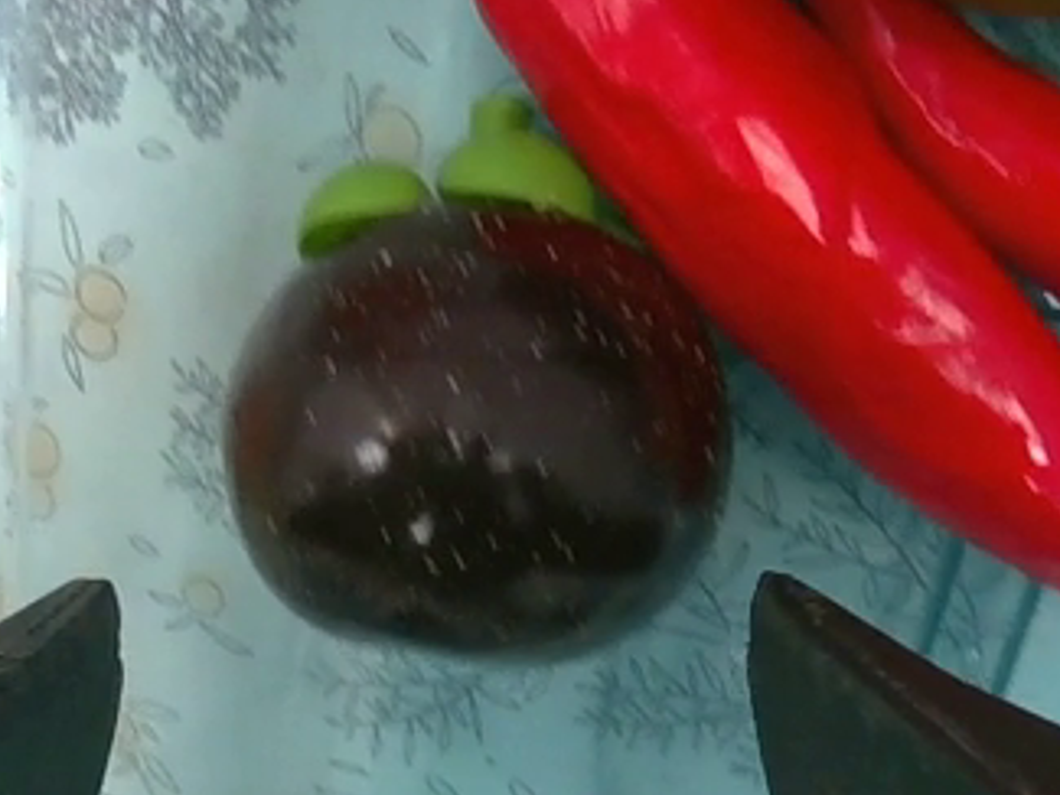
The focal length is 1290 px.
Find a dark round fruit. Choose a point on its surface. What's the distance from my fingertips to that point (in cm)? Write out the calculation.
Where the fingertips would meet: at (432, 612), depth ~ 14.9 cm
Dark round fruit: at (484, 431), depth ~ 14.2 cm
Ahead = object depth - fingertip depth = 14.2 - 14.9 = -0.7 cm
Right of the fingertips ~ 0.6 cm
Down from the fingertips ~ -2.1 cm
Total distance = sqrt(ahead**2 + right**2 + down**2) = sqrt((-0.7)**2 + 0.6**2 + (-2.1)**2) = 2.3 cm
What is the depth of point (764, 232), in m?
0.145
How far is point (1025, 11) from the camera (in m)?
0.131
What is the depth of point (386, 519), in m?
0.148
